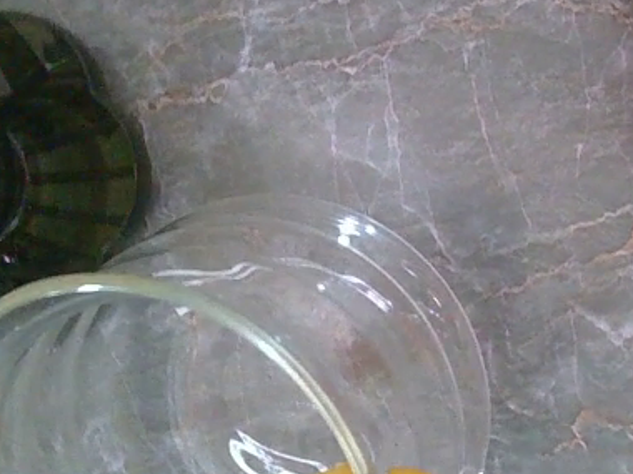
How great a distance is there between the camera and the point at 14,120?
0.635 ft

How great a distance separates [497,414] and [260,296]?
7.6 cm

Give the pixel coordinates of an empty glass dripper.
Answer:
(179, 431)

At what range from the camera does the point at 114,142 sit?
18.7 centimetres

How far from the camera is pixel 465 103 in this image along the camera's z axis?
172mm

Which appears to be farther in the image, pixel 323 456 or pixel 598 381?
pixel 323 456

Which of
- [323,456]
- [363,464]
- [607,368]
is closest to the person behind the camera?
[363,464]

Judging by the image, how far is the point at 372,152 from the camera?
17.7 centimetres

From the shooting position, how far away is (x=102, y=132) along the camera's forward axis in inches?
7.40

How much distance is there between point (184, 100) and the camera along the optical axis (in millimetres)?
190

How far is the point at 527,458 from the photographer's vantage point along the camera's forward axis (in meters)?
0.17

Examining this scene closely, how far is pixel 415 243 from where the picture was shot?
0.17 meters

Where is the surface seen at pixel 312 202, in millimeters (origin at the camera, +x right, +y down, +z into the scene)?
(-1, -10, 182)

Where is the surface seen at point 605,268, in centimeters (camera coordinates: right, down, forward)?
(7.6, 0.8, 16.4)

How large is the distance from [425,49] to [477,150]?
3.1 centimetres

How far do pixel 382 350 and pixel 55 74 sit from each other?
0.12 metres

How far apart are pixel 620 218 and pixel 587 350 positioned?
0.117 ft

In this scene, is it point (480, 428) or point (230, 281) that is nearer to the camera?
point (480, 428)
